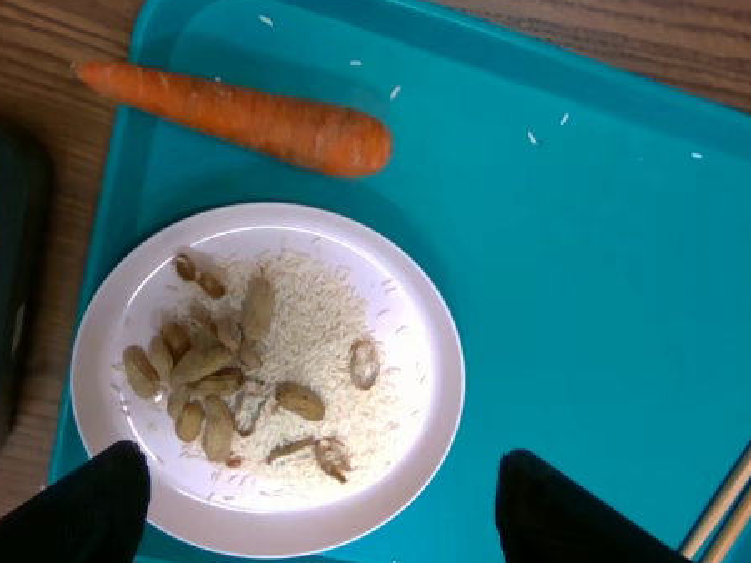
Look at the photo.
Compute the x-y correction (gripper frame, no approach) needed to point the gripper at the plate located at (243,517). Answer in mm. Left: 43 mm and down: 170 mm.
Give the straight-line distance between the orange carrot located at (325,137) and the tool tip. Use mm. 155 mm.
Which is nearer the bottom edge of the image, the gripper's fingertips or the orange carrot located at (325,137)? The gripper's fingertips.
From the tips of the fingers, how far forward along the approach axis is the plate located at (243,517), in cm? 13.3 cm.
